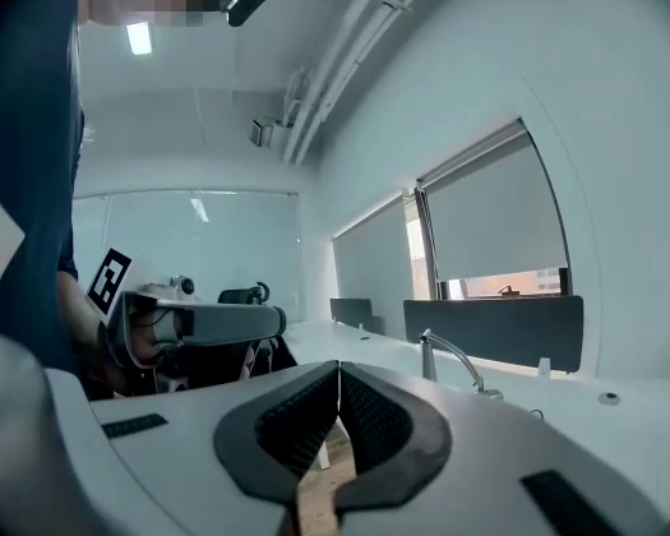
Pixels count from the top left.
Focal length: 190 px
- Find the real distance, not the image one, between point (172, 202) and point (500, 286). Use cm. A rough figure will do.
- 322 centimeters
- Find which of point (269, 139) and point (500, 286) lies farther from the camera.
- point (269, 139)
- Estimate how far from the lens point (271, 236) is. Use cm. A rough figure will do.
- 226 centimeters
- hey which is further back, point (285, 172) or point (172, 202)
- point (285, 172)
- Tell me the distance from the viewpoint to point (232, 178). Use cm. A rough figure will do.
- 214 centimeters
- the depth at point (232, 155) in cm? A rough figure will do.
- 216 centimeters
